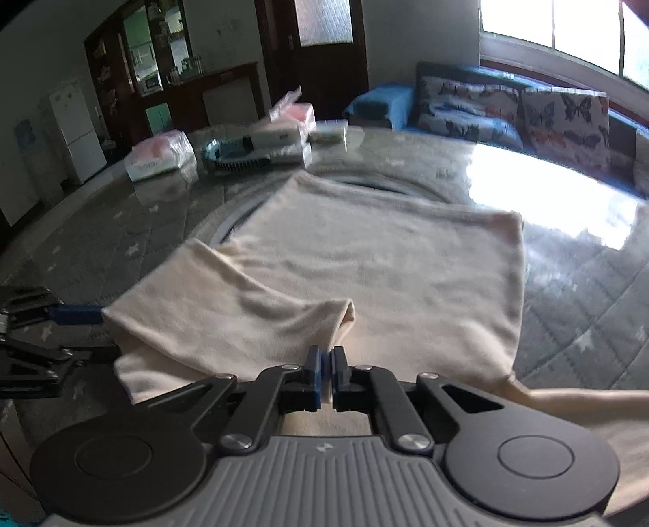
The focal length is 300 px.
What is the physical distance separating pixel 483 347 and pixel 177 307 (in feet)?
0.75

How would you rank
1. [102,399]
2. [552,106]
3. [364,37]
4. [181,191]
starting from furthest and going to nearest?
[364,37]
[552,106]
[181,191]
[102,399]

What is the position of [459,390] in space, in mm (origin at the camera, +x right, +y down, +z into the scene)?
(38, 32, 76)

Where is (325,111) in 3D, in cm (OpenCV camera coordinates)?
(0.2, -139.7, 220.3)

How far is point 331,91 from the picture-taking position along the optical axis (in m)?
2.08

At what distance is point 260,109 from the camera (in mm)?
2277

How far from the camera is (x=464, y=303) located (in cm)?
21.2

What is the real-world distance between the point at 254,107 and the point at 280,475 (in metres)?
2.77

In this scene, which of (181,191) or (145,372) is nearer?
(145,372)

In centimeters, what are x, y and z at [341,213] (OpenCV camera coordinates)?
(1.7, -7.3, 31.9)

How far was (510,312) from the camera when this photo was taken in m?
0.20

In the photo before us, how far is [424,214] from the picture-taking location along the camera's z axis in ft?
1.00

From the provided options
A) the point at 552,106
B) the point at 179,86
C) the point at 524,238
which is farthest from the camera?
the point at 179,86

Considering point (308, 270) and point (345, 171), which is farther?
point (345, 171)

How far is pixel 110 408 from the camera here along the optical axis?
0.17 metres

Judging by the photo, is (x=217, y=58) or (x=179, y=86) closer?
(x=179, y=86)

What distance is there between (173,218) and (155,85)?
15.251 feet

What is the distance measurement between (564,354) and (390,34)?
7.063ft

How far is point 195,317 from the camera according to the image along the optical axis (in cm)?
21.6

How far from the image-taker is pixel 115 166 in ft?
9.83

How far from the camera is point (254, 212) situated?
34.6 cm

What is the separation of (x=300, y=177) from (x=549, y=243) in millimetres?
312

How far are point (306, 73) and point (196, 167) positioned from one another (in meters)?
2.20
